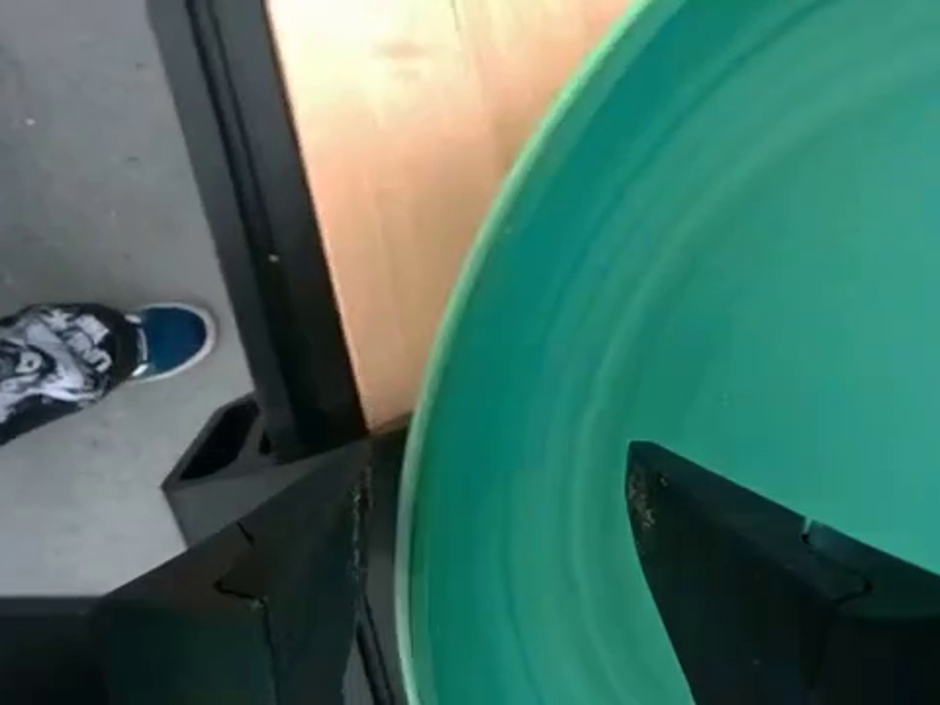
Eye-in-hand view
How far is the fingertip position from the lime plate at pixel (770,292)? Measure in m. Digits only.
0.066
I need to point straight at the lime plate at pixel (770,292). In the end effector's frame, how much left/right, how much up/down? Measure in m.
0.055 right, then 0.023 up
